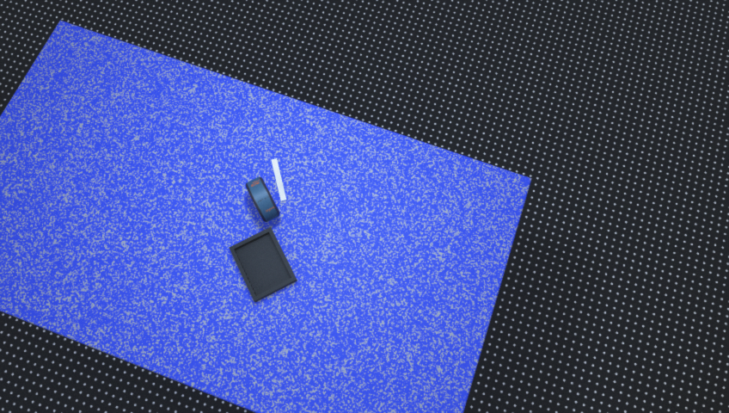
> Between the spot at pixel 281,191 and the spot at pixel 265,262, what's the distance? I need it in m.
0.148 m
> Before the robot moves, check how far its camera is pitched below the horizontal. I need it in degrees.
73°
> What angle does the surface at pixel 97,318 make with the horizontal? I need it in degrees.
0°
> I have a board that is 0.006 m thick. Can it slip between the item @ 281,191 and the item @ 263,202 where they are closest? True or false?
true
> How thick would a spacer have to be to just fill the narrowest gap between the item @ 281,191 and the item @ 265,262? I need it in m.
0.059 m
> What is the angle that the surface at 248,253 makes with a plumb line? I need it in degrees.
90°
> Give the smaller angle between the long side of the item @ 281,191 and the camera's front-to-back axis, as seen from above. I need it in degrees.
16°
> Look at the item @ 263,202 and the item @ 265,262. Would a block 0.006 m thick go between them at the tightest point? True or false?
true
